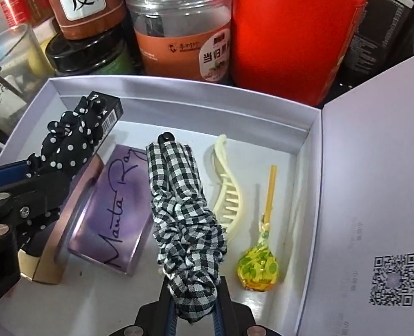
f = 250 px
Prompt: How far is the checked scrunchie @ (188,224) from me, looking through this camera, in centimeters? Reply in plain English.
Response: The distance from the camera to the checked scrunchie @ (188,224) is 11.2cm.

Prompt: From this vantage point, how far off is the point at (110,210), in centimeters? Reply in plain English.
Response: In camera coordinates, the point at (110,210) has a depth of 16.1cm.

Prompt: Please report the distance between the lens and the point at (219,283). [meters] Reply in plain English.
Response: The depth of the point at (219,283) is 0.100m.

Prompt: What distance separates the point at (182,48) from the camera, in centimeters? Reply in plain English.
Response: The range from the camera to the point at (182,48) is 18.0cm.

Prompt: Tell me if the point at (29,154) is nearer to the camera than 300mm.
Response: Yep.

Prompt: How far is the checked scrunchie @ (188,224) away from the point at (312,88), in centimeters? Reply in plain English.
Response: A straight line from the checked scrunchie @ (188,224) to the point at (312,88) would be 16.5cm long.

